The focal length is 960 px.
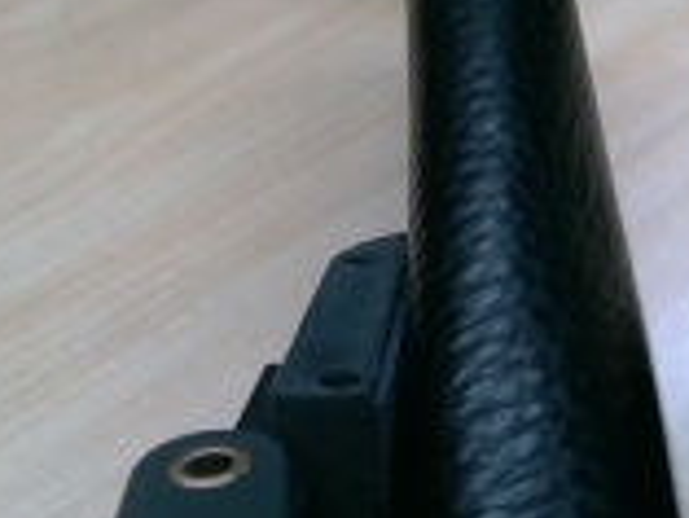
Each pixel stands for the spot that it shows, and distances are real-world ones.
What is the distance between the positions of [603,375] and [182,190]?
0.164 m

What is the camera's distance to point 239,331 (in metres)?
0.200

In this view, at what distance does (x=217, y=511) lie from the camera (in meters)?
0.066

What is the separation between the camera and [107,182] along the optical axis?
0.783 ft

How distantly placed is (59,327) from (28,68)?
9.7 cm

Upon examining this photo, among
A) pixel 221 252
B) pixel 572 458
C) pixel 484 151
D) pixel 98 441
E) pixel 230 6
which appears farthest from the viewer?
pixel 230 6

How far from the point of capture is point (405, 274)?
0.096 metres

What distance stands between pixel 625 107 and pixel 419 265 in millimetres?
147

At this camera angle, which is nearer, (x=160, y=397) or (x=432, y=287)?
(x=432, y=287)

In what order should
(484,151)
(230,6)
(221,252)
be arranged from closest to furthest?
(484,151) → (221,252) → (230,6)

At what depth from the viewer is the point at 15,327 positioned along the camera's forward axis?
0.695 ft

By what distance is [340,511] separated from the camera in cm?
7.5

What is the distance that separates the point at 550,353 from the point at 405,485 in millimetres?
17

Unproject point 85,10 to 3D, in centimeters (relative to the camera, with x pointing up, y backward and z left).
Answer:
(7.2, -29.0, 7.4)

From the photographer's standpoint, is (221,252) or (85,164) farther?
(85,164)

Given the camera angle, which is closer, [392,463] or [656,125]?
[392,463]

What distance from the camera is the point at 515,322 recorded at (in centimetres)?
8.4

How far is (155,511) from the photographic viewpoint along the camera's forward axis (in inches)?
2.63

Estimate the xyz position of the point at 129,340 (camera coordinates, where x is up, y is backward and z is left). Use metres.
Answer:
(-0.017, -0.204, 0.043)

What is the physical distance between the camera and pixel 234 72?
10.21 inches

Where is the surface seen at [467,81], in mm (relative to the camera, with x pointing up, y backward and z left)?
(21, -110, -14)
